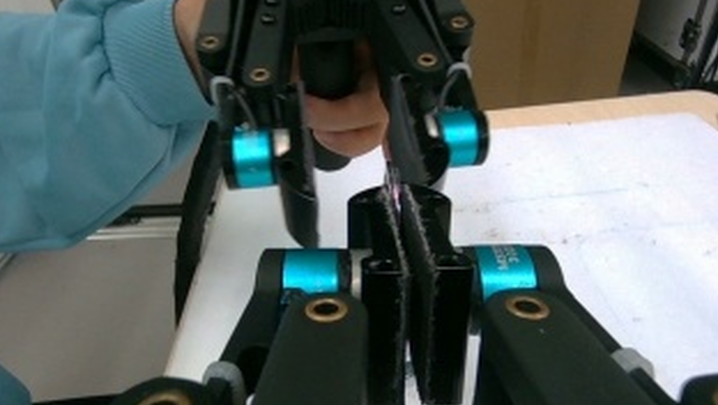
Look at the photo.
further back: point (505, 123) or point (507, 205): point (505, 123)
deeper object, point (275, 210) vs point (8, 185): point (275, 210)
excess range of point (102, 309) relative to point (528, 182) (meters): 0.722
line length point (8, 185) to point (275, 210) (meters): 0.221
